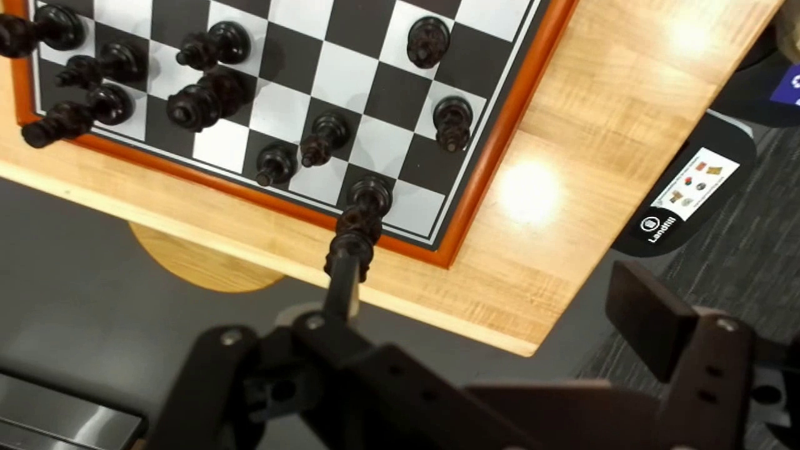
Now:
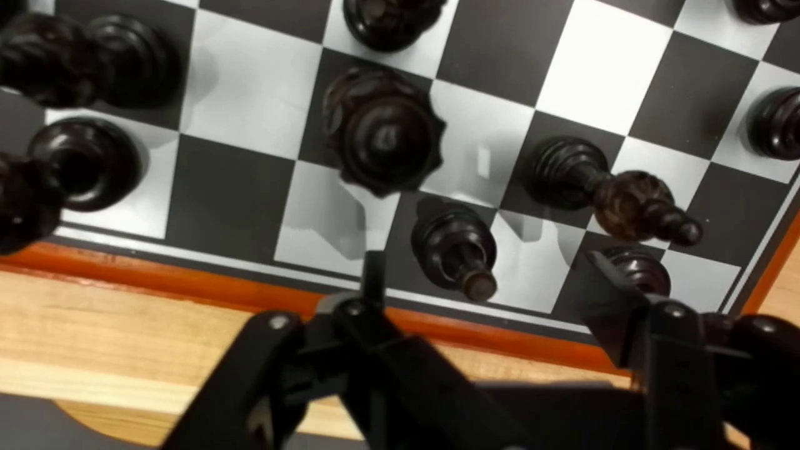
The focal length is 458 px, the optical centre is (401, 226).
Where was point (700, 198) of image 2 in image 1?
[411, 151]
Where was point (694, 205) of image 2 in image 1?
[409, 155]
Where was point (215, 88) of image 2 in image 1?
[160, 74]
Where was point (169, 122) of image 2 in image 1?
[142, 89]
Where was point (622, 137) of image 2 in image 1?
[360, 115]
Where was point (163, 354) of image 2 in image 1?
[154, 199]
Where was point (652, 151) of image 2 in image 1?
[379, 123]
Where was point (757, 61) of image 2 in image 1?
[432, 79]
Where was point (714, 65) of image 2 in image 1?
[406, 80]
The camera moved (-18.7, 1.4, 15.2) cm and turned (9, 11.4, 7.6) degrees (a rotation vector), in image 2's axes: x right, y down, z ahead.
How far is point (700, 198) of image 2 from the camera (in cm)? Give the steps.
In image 1: (411, 151)
Lens distortion: small
Corrected for the turn = (411, 151) rotated by (-9, -11.4, -7.6) degrees = (314, 228)
Parallax in x = 314 - 700 = -386 px
Pixels from centre = 314 - 401 = -87 px
Depth = (focal length · move right - pixels from centre · move ahead) / parallax = (458 · (-18.7) - (-87) · 15.2) / (-386) = (-8564.6 - (-1322.4)) / (-386) = -7242.2 / (-386) = 18.8 cm
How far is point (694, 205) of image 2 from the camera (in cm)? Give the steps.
In image 1: (409, 155)
Lens distortion: small
Corrected for the turn = (409, 155) rotated by (-9, -11.4, -7.6) degrees = (313, 233)
Parallax in x = 313 - 694 = -381 px
Pixels from centre = 313 - 401 = -88 px
Depth = (focal length · move right - pixels from centre · move ahead) / parallax = (458 · (-18.7) - (-88) · 15.2) / (-381) = (-8564.6 - (-1337.6)) / (-381) = -7227 / (-381) = 19.0 cm
